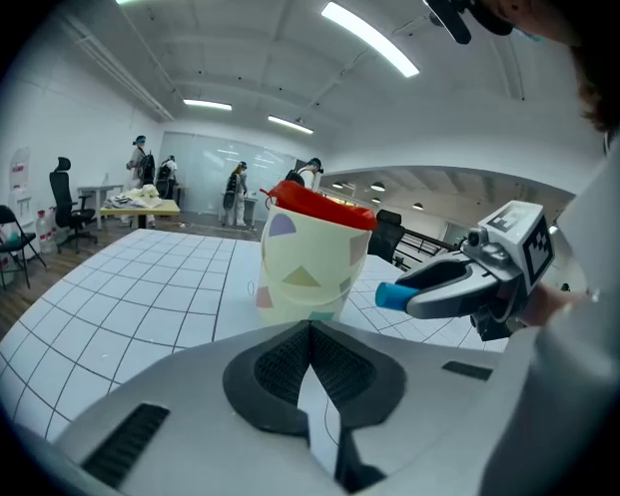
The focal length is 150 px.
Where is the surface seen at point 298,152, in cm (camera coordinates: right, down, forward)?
(-38.0, -309.4, 437.1)

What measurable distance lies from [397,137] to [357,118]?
1.644 m

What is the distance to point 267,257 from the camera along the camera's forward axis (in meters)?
0.219

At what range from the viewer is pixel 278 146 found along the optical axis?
161.33 inches

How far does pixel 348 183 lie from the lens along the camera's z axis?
4.923 metres

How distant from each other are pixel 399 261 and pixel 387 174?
11.497ft

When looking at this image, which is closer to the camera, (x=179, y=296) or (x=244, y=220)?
(x=179, y=296)

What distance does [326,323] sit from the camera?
10.4cm

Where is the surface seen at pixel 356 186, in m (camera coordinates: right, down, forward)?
(1.647, -2.171, 4.950)

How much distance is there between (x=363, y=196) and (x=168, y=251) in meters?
5.479

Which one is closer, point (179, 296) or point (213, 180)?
point (179, 296)

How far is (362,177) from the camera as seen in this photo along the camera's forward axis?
15.172ft

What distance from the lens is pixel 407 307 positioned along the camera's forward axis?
134 mm

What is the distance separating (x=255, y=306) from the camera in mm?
267

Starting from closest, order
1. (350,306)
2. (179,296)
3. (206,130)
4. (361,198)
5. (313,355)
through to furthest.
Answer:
(313,355) < (179,296) < (350,306) < (206,130) < (361,198)

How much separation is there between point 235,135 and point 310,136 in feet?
7.637

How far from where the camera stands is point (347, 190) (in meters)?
5.019

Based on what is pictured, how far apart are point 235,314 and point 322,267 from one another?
0.577 ft

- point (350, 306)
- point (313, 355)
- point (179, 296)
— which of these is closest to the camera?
point (313, 355)

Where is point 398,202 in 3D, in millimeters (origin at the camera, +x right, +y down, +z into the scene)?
(3041, -1568, 4629)

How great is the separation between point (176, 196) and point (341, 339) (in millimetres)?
5178

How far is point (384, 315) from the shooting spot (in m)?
0.332

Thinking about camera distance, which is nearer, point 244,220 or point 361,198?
point 244,220
